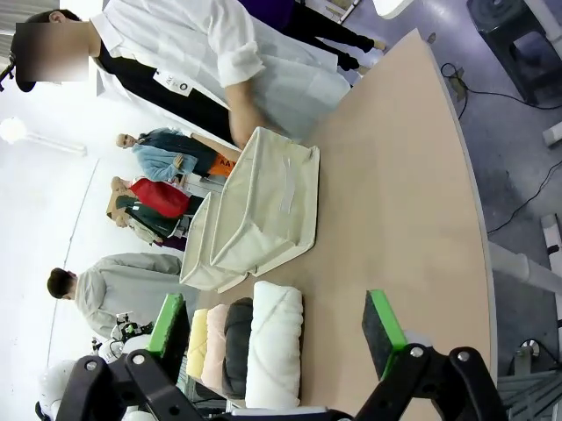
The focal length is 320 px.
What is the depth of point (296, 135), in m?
0.737
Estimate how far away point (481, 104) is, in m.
1.162
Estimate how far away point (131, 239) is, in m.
5.048
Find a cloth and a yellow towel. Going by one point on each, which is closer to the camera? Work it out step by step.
Cloth: at (274, 357), depth: about 45.7 cm
Yellow towel: at (198, 337), depth: about 93.2 cm
Depths: 45.7 < 93.2
Answer: cloth
